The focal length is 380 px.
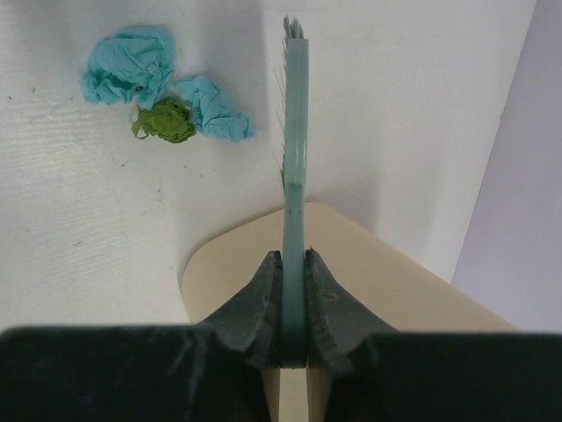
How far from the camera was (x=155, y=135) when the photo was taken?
0.29 metres

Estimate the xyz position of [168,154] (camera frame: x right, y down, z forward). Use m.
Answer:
(-0.089, -0.045, 0.305)

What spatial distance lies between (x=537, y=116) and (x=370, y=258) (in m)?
0.35

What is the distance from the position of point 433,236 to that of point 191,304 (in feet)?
1.28

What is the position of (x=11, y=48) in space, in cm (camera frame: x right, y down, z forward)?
(-15.9, -9.6, 23.0)

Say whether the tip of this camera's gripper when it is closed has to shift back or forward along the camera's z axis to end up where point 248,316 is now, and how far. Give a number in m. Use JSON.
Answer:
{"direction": "back", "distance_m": 0.066}

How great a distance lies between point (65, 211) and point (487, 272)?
0.59 m

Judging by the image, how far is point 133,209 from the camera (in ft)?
1.02

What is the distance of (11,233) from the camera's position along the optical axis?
275mm

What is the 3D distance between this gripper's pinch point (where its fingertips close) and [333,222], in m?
0.21

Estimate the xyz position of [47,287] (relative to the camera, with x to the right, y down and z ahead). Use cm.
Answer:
(-18.4, 6.0, 30.6)

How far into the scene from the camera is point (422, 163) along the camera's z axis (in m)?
0.47

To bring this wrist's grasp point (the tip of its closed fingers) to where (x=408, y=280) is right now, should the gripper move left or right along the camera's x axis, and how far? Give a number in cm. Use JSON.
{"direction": "right", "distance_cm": 9.3}

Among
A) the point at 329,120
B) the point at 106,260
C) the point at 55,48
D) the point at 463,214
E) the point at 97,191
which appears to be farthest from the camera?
the point at 463,214

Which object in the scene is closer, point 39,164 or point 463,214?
point 39,164

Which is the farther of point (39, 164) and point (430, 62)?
point (430, 62)

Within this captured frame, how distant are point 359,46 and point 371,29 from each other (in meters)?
0.02

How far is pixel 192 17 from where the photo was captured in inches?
10.57

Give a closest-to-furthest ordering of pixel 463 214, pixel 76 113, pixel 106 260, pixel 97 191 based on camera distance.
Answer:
pixel 76 113 < pixel 97 191 < pixel 106 260 < pixel 463 214

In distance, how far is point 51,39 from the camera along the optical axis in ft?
0.78

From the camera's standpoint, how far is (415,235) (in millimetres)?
537

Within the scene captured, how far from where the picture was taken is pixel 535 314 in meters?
0.54

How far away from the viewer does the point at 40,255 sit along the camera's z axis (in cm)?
29.2

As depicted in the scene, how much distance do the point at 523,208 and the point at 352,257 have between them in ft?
1.16

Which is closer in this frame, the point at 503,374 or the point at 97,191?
the point at 503,374

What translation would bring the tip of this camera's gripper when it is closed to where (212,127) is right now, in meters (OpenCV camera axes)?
(-0.058, -0.083, 0.147)

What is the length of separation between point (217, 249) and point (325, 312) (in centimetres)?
27.2
